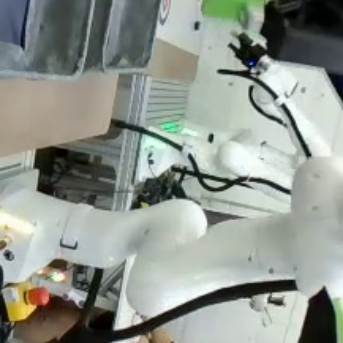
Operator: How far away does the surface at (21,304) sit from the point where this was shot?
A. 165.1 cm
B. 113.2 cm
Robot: B
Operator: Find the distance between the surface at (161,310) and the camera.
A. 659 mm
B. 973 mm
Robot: B
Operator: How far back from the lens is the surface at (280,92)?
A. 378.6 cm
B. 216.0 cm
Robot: B
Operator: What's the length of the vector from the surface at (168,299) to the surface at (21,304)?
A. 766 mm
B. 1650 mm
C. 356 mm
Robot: C
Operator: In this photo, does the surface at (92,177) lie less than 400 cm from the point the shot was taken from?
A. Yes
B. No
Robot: A
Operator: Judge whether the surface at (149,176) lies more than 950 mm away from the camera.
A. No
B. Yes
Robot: B
